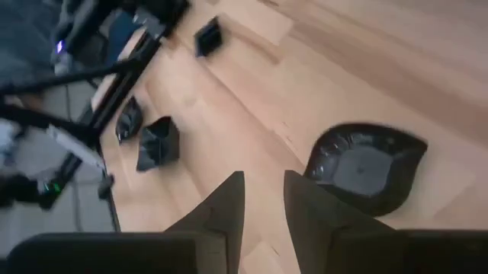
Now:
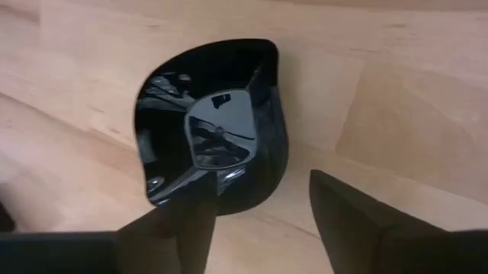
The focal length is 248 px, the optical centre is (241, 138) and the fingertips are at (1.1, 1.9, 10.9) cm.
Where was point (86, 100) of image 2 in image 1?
[279, 115]
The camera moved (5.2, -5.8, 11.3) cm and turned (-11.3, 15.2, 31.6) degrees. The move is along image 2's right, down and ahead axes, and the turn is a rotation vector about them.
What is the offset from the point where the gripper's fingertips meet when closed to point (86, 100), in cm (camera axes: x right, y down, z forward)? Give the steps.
Match in image 1: (279, 115)
Lens distortion: small
Without the rotation = (279, 115) rotated by (11.3, -15.2, -31.6) degrees = (184, 67)
Shift in x = 184 - 86 = 98 px
Pixels from centre = 184 - 241 = -57 px
Depth = (focal length × move right - pixels from centre × move ahead) / shift = (248 × 5.2 - (-57) × 11.3) / 98 = (1289.6 - (-644.1)) / 98 = 1933.7 / 98 = 19.7 cm
Right of the camera ≈ -12.5 cm
Down from the camera ≈ -3.1 cm
From the fingertips = (right, down, depth) - fingertips = (-12.5, -3.1, 19.7) - (1.1, 1.9, 10.9) = (-13.6, -5.0, 8.8) cm
Would closing now pinch that exact spot? no
